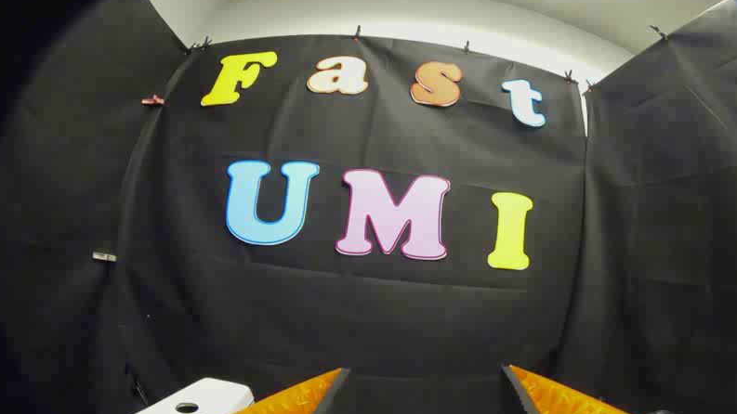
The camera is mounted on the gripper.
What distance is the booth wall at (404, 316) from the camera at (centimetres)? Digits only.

85.9

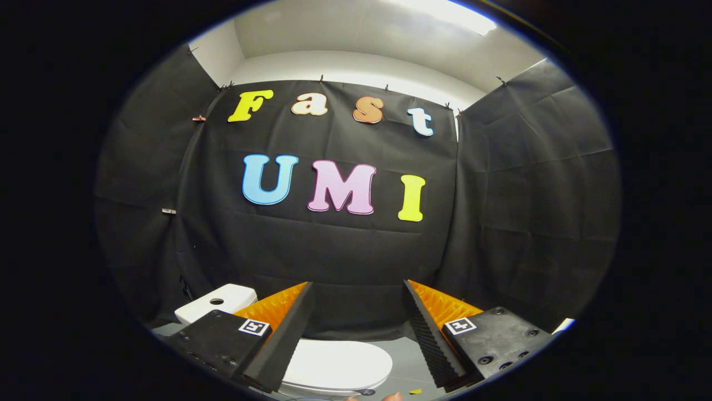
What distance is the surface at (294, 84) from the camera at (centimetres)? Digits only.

95.1

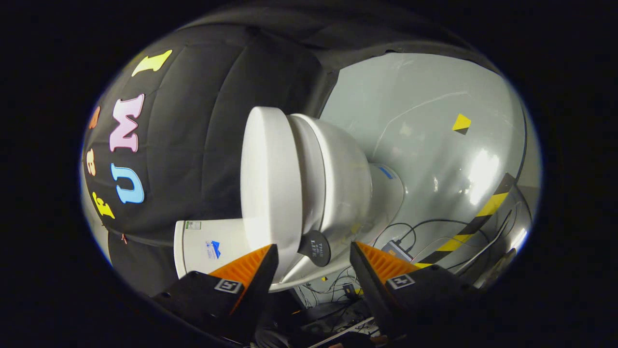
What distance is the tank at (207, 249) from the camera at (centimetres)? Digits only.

36.8

